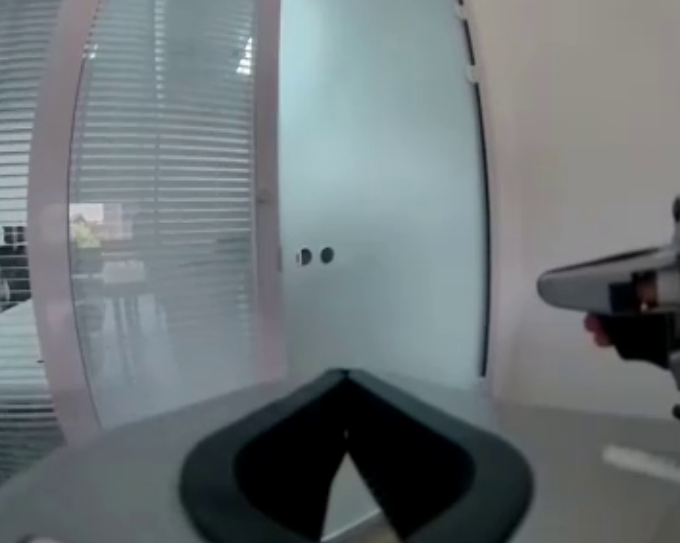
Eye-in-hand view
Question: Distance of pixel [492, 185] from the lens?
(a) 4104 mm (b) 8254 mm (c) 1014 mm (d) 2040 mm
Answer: (c) 1014 mm

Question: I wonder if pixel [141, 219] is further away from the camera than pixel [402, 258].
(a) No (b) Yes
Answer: (a) No

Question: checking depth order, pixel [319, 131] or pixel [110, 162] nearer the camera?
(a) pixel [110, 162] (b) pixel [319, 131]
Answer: (a) pixel [110, 162]

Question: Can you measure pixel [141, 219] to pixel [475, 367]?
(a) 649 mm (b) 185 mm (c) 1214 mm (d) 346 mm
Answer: (c) 1214 mm

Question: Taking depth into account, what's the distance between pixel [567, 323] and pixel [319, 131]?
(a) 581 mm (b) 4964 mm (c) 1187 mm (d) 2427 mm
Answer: (c) 1187 mm

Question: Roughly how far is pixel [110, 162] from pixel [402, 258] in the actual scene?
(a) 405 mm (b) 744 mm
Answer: (b) 744 mm

